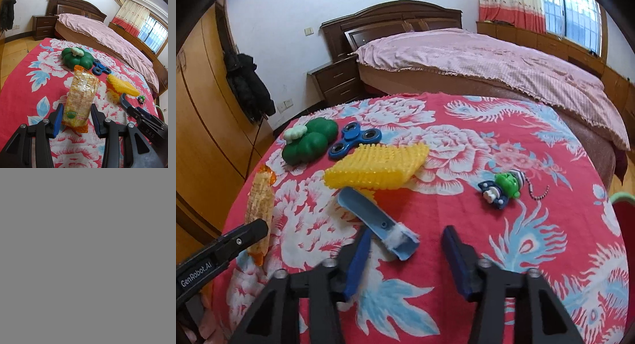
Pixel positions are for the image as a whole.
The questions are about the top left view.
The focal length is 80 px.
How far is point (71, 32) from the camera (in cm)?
100.0
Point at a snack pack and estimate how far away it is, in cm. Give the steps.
Location: (81, 98)
Edges: (67, 95), (92, 102)
Size in pixels = sqrt((92 - 67)**2 + (102 - 95)**2) = 26 px
True size ~ 3.8 cm
Distance from the camera = focal length * true size / size in pixels = 80 * 3.8 / 26 = 11.7 cm
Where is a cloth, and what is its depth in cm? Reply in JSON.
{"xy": [20, 92], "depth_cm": 12.3}
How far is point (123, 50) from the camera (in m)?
0.716
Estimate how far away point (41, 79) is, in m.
0.156
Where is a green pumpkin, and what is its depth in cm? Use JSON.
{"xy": [77, 59], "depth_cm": 18.9}
